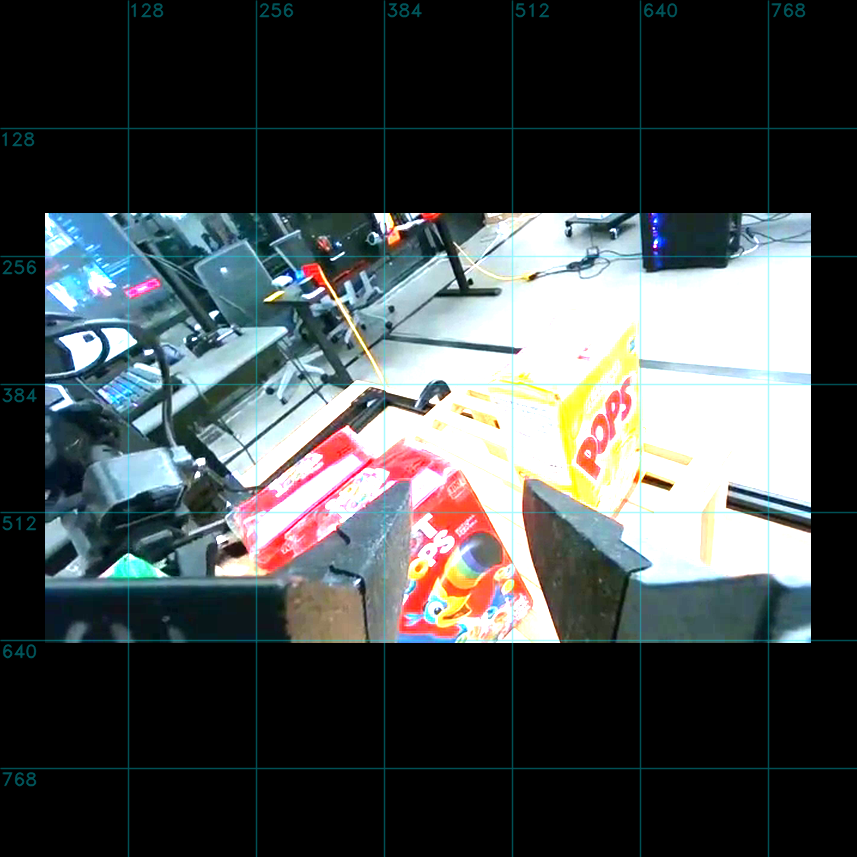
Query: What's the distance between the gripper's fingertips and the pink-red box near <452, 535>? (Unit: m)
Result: about 0.063 m
